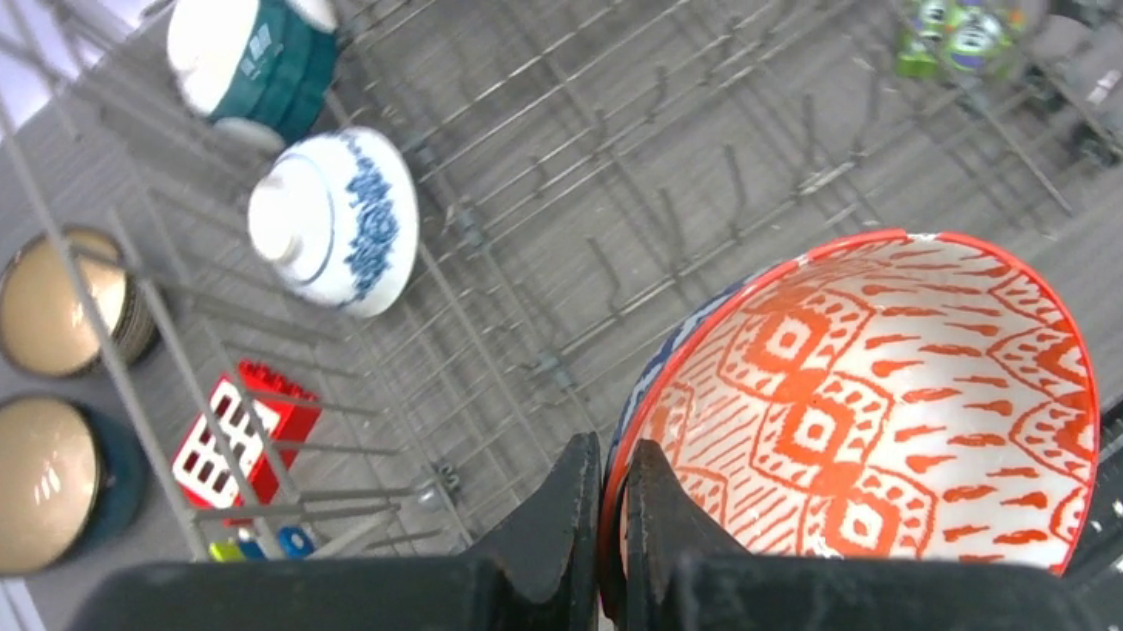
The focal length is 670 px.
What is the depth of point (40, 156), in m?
0.56
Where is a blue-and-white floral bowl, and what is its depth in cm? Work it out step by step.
Position in the image: (333, 201)
Edges: (310, 299), (364, 129)
Size in pixels = sqrt((364 - 310)**2 + (299 - 129)**2) = 178 px
Physical size ~ 10.7 cm
Distance from the camera = focal length * physical size / size in pixels = 670 * 10.7 / 178 = 40.3 cm
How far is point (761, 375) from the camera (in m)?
0.17
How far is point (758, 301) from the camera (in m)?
0.15
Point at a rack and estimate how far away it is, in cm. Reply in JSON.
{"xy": [651, 142], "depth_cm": 47.1}
